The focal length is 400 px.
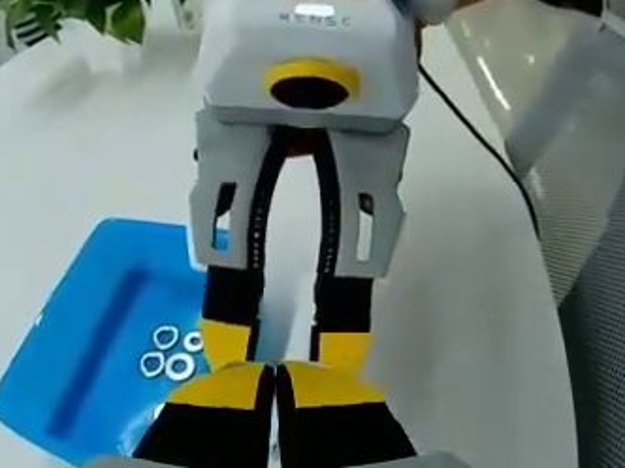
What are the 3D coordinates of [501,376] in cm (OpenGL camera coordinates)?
(12.2, -9.4, -22.3)

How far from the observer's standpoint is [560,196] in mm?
339

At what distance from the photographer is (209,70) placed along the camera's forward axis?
0.351 feet

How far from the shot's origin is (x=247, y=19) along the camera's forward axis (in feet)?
0.29

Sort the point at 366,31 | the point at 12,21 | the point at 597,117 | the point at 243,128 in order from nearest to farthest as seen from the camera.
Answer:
the point at 366,31 → the point at 243,128 → the point at 597,117 → the point at 12,21

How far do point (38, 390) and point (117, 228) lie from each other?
13.0cm

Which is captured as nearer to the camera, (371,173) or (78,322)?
(371,173)

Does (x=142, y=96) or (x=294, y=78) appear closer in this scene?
(x=294, y=78)

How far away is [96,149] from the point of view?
431 millimetres

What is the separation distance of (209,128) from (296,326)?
15.5cm

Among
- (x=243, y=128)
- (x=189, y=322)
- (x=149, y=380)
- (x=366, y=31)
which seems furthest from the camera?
(x=189, y=322)

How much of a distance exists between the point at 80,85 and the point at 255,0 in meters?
0.68

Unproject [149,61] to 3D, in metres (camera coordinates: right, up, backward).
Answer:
(-0.300, 0.318, -0.643)

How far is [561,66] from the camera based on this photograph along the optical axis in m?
0.33

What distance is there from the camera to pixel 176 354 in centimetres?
24.4

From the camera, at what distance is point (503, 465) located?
183mm

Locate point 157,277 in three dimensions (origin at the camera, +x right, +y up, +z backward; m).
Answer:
(-0.117, -0.035, -0.287)

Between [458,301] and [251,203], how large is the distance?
180 millimetres

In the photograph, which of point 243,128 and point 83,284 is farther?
point 83,284

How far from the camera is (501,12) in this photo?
3.44 metres

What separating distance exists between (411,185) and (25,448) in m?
0.38

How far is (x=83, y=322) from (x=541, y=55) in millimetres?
3467

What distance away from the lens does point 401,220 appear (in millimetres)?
159
